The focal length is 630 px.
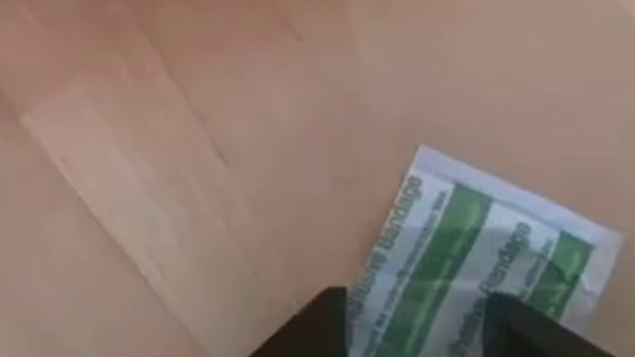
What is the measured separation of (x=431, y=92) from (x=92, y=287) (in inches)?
2.48

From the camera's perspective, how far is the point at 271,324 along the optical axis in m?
0.101

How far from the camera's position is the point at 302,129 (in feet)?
0.336

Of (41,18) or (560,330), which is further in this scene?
(41,18)

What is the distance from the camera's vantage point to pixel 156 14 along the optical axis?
4.14 inches

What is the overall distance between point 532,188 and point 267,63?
47 millimetres

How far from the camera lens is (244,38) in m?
0.104

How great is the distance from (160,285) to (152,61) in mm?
36

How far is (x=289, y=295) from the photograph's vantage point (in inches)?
3.98

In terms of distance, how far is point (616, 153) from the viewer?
98 mm

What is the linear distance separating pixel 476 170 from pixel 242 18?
0.146 feet

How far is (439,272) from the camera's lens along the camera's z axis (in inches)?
3.94

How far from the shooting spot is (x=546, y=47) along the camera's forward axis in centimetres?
10.0

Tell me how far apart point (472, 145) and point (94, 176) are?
0.061 meters

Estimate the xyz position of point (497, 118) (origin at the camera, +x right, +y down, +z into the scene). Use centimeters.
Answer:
(2.9, -1.0, 10.0)

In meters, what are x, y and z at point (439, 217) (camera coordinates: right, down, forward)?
(0.020, 0.006, 0.100)

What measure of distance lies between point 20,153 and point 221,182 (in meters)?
0.033

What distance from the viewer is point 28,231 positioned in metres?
0.105

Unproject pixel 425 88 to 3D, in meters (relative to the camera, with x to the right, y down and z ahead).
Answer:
(0.017, -0.014, 0.101)
